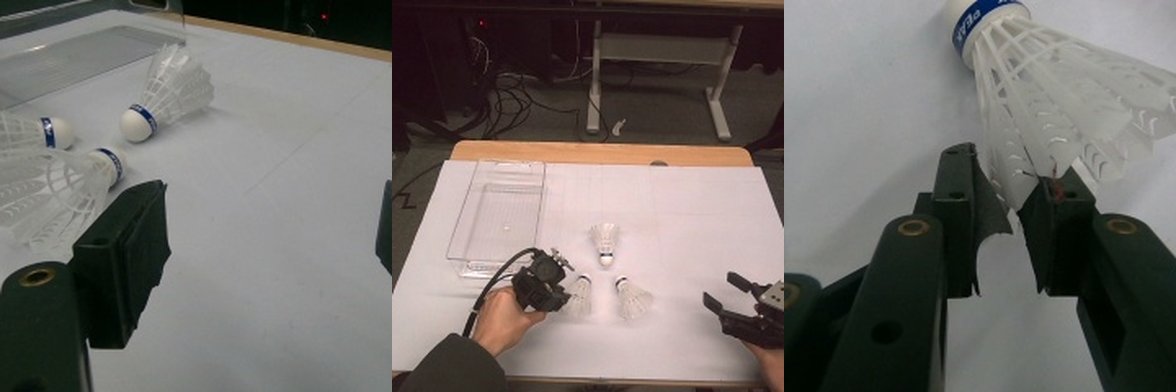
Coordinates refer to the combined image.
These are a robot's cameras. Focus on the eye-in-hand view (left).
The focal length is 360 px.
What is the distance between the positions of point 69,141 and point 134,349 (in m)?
0.188

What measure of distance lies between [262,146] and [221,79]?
0.454 feet

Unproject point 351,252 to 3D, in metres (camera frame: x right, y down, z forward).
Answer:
(0.084, 0.030, 0.181)

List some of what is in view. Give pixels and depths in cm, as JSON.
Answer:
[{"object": "shuttlecocks", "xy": [46, 192], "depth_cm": 22.0}]

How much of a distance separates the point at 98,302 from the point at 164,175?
0.605 ft

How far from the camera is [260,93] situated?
0.339m

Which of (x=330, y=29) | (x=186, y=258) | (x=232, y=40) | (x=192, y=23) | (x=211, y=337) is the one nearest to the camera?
(x=211, y=337)

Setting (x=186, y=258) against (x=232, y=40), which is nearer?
(x=186, y=258)

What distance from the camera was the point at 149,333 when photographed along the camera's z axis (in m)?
0.163

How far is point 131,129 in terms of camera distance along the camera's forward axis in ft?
0.918

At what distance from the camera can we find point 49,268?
7.3 centimetres

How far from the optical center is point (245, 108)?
32.1 centimetres

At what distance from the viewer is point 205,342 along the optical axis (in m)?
0.156

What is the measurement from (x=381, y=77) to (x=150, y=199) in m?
0.347

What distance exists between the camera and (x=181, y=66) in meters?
0.284

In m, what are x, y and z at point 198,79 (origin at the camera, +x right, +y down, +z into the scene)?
(0.003, -0.096, 0.295)

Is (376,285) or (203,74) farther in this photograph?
(203,74)

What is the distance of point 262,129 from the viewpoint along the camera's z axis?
0.288 meters
